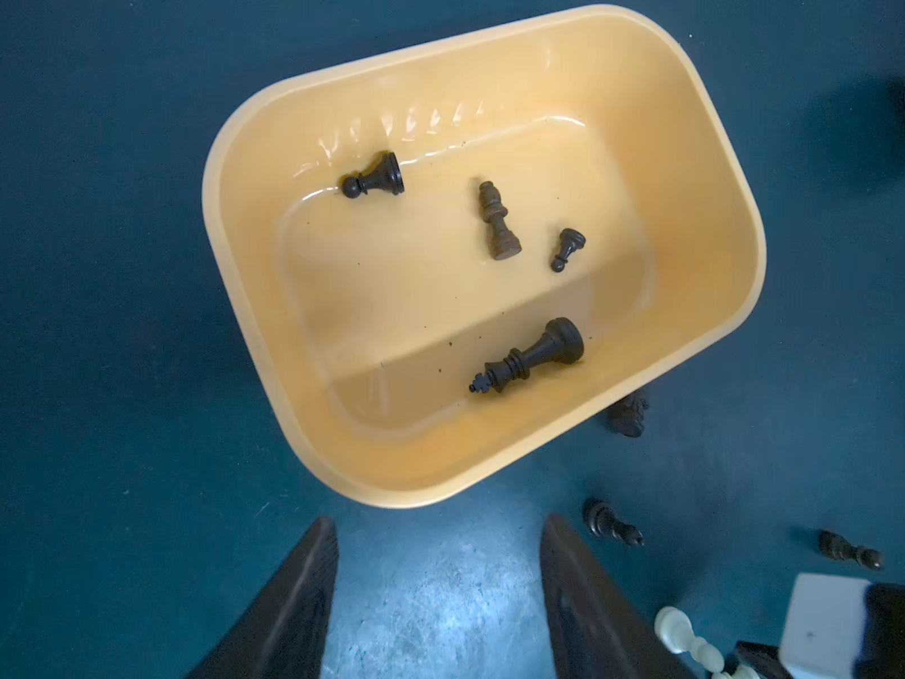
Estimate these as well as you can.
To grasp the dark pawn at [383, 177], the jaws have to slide left.
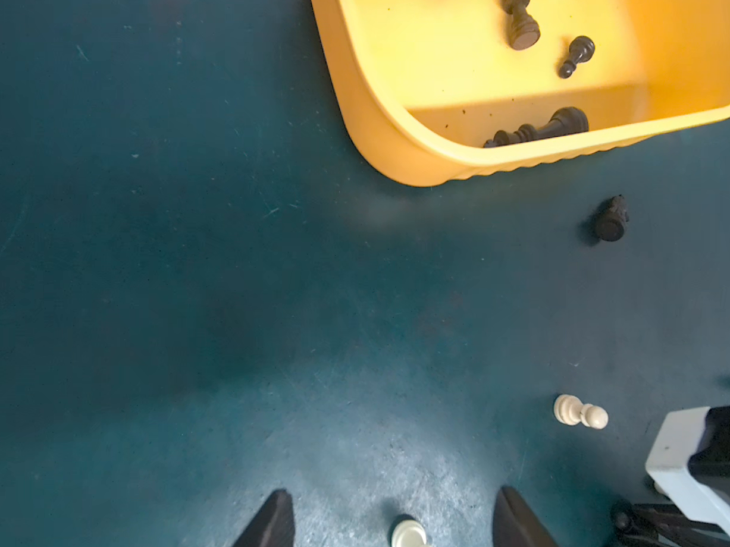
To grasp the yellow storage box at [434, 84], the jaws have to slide right.
